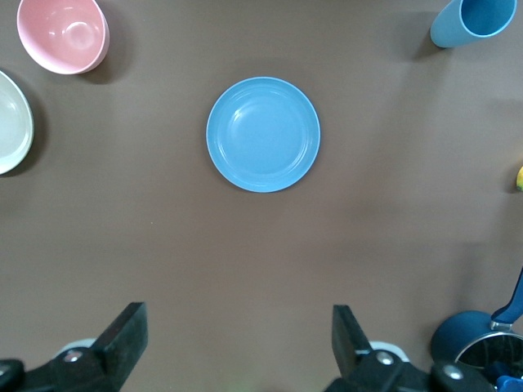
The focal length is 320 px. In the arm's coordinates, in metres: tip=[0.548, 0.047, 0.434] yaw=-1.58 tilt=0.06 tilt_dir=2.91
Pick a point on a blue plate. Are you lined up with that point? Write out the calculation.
Blue plate: at (264, 122)
Spot straight below the gripper: (258, 190)
Gap right in the image ≈ 0.012 m
Gap up in the image ≈ 0.121 m
Image right, in the arm's axes = (cos(yaw), sin(yaw)) = (cos(-1.58), sin(-1.58)) = (-0.009, -1.000)
Image up, in the arm's axes = (-sin(yaw), cos(yaw)) = (1.000, -0.009)
Move = gap right × image right + gap up × image up = 0.012 × (-0.009, -1.000) + 0.121 × (1.000, -0.009) = (0.121, -0.013) m
Target = tip + move = (0.548, 0.047) + (0.121, -0.013) = (0.669, 0.034) m
Distance to move = √(0.121² + (-0.013)²) = 0.122 m
Lined up (within 0.02 m)? 0.122 ≥ 0.02, so no
